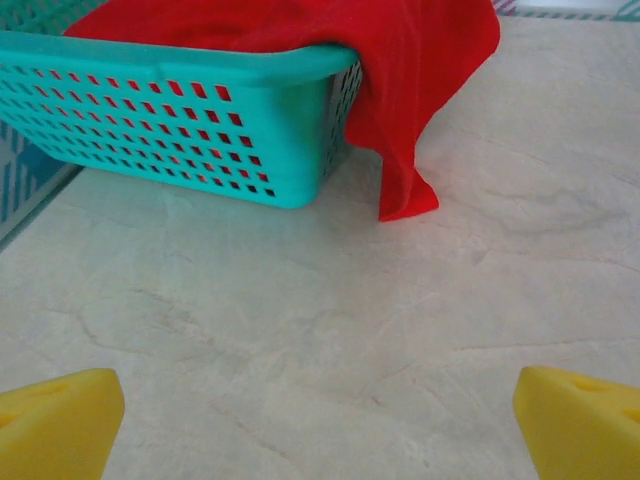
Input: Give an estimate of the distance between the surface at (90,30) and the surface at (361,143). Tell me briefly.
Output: roughly 8.3 in
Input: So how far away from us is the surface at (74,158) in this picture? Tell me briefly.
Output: About 9.6 in from the camera.
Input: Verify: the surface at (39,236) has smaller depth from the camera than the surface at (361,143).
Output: No.
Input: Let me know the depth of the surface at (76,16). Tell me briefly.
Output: It's roughly 10.6 in from the lens.
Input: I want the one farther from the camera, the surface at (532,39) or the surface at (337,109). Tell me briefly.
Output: The surface at (532,39) lies farther out.
